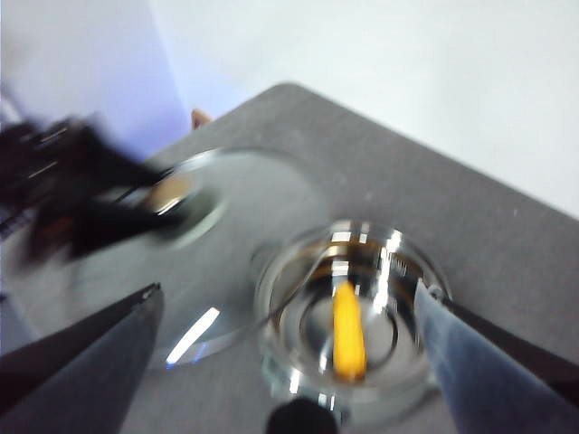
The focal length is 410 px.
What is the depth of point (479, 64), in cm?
67.0
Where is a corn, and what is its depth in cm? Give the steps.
Location: (348, 330)
Edge pixels: (333, 331), (363, 331)
Apparent span = 363 - 333 = 30 px
True span ≈ 3.7 cm
Depth = focal length * true span / apparent span = 410 * 3.7 / 30 = 50.6 cm
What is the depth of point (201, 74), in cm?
138.7
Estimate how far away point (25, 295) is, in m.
0.682
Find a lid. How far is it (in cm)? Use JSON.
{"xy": [236, 208], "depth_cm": 78.2}
